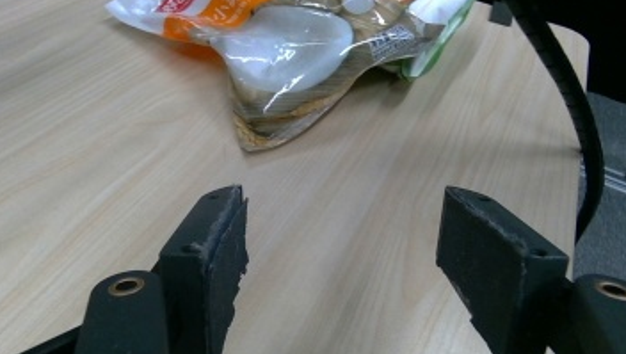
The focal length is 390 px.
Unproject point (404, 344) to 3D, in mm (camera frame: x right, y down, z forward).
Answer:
(39, 72, 162)

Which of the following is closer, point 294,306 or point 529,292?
point 529,292

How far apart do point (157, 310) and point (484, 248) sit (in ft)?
0.218

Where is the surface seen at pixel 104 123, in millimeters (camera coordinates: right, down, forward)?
(-127, -32, 233)

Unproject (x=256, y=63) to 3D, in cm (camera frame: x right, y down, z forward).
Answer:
(-3.4, -6.8, 23.3)

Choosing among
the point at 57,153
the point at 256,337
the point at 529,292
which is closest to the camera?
the point at 529,292

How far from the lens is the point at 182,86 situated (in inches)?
10.37

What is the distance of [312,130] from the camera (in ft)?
0.808

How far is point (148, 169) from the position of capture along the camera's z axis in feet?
0.697

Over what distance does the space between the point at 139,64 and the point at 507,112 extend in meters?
0.265

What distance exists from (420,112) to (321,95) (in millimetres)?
76

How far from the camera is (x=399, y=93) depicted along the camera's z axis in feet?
0.921

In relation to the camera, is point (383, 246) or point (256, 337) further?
point (383, 246)

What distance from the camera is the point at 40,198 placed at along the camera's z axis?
0.635 ft

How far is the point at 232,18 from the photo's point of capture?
0.281 meters

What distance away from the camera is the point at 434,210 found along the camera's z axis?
0.697 ft

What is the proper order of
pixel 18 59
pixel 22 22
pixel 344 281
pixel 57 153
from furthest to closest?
pixel 22 22, pixel 18 59, pixel 57 153, pixel 344 281

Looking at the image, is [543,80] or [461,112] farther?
[543,80]

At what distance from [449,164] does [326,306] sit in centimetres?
12.2

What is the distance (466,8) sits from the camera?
300mm

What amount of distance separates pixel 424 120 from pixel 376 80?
5.0 centimetres

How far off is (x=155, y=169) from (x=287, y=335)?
0.117 metres

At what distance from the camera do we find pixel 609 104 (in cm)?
140.6
